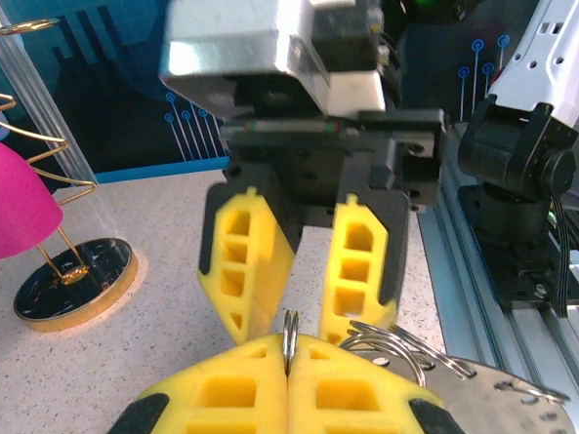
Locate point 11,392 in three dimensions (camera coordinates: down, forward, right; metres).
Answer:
(0.182, 0.383, -0.288)

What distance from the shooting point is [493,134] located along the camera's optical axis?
33.8 cm

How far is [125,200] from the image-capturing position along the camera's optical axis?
0.687 meters

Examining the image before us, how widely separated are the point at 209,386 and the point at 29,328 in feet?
1.633

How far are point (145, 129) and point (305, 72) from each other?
73.6 cm

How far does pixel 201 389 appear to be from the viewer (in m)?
0.068

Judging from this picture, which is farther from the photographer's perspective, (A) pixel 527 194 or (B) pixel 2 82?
(B) pixel 2 82

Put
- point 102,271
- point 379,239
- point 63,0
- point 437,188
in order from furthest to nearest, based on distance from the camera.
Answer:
1. point 63,0
2. point 102,271
3. point 437,188
4. point 379,239

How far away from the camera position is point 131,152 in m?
0.805

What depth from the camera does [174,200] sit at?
0.649 m

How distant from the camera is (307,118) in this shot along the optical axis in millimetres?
148

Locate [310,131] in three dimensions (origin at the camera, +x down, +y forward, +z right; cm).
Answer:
(-3.3, 14.9, 0.8)

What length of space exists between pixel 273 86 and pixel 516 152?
0.287m

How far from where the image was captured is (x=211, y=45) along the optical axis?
100 millimetres

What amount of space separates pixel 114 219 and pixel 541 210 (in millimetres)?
603

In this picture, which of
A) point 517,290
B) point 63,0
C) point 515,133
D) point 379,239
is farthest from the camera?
point 63,0

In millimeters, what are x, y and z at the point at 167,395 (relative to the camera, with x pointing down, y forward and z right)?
(31, 64, -21)

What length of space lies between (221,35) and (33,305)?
494mm

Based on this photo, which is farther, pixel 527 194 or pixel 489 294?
pixel 489 294

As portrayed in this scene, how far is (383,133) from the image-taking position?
5.82 inches

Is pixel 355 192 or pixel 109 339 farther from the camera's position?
pixel 109 339

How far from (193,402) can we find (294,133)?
0.360 ft

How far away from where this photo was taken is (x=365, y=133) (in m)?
0.149
